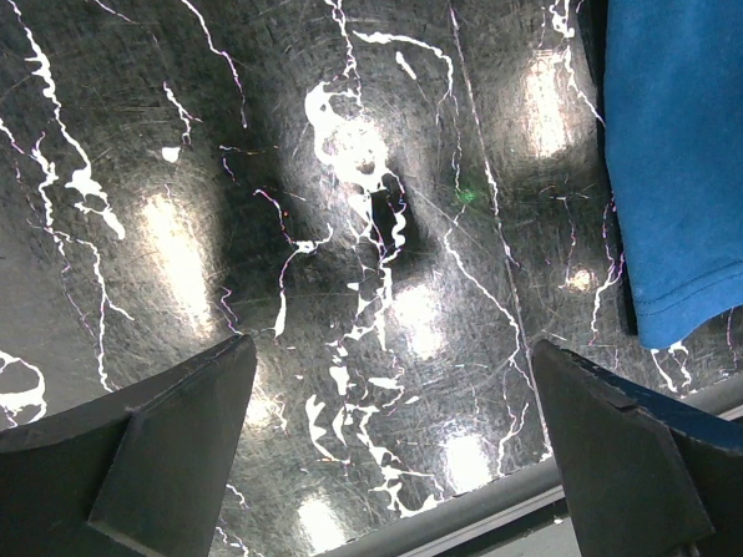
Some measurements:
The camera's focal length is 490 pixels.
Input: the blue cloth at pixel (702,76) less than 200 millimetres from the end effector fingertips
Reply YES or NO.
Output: YES
